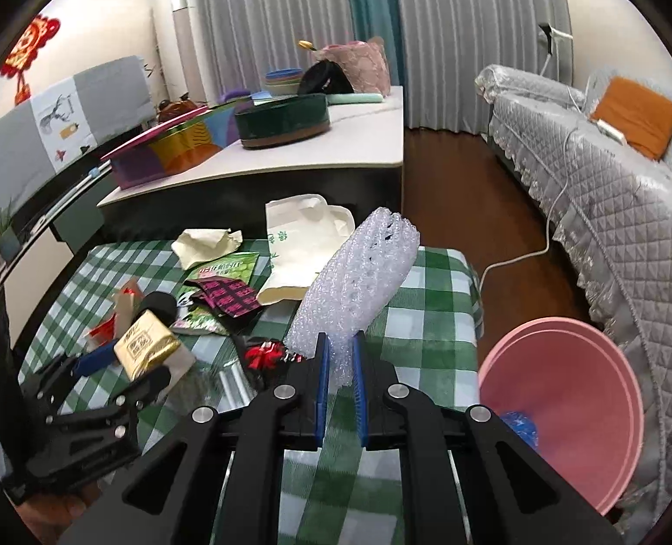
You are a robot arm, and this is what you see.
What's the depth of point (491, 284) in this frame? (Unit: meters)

It's about 0.63 m away.

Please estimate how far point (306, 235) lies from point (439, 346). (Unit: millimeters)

Roughly 177 mm.

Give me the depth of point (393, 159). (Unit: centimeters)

Estimated at 24 cm.

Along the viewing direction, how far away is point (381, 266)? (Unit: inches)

Somewhere near 5 in.

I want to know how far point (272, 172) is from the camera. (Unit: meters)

Maybe 0.27 m.

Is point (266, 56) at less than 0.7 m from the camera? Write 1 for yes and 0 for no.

0

